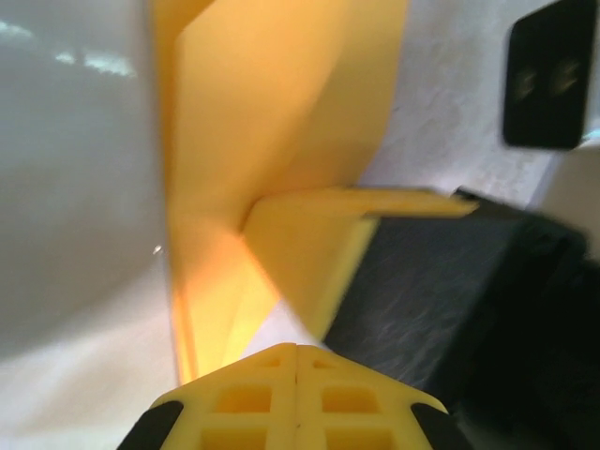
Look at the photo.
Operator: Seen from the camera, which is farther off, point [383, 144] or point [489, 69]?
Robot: Point [489, 69].
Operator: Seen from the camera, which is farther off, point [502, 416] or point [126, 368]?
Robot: Point [126, 368].
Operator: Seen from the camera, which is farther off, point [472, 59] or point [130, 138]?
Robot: Point [472, 59].
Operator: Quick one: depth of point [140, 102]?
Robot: 0.077m.
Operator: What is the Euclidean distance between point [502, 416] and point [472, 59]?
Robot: 0.170m.
